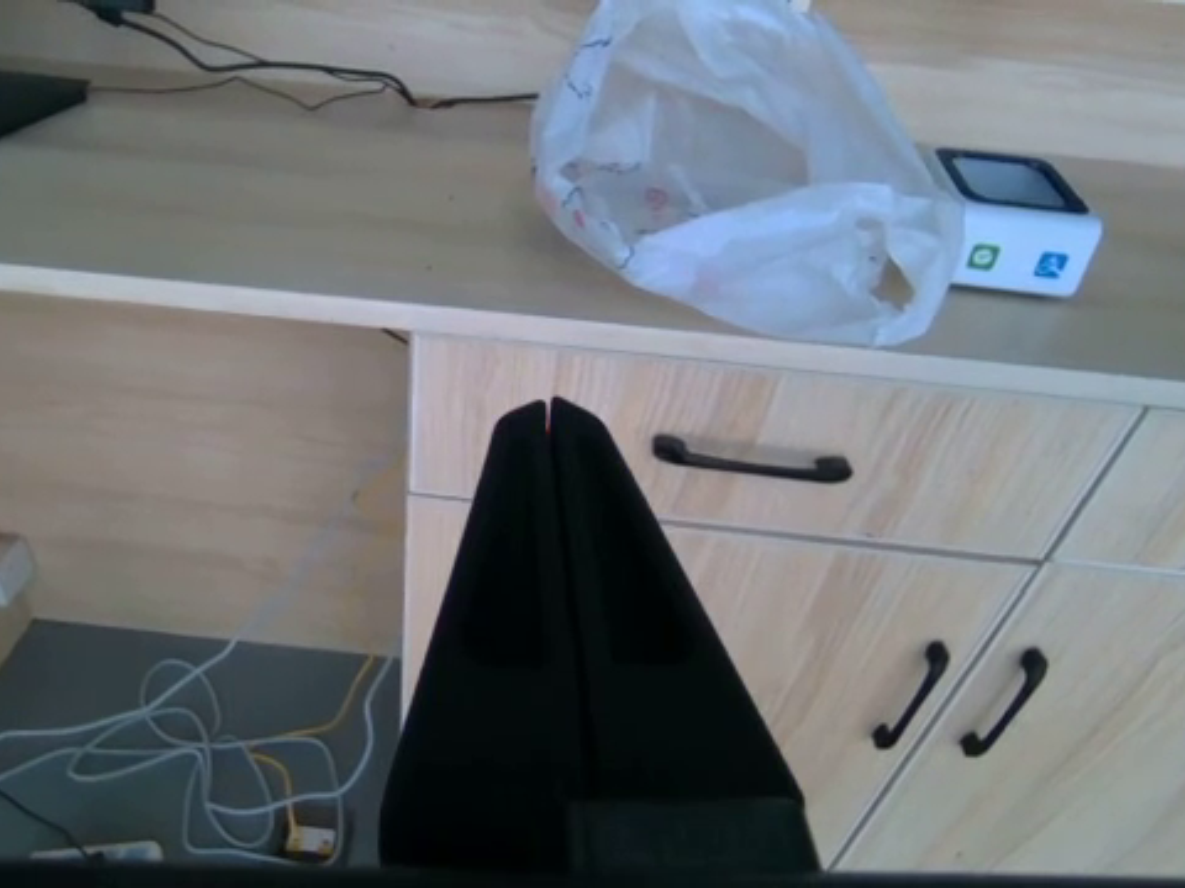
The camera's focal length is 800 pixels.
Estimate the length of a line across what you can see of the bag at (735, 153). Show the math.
Actual size ≈ 27.7 cm
Endpoints: (555, 81), (958, 242)
Size in pixels = √((958 - 555)² + (242 - 81)²) = 434 px
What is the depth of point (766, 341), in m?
0.494
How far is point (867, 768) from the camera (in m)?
0.752
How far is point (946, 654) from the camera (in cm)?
65.0
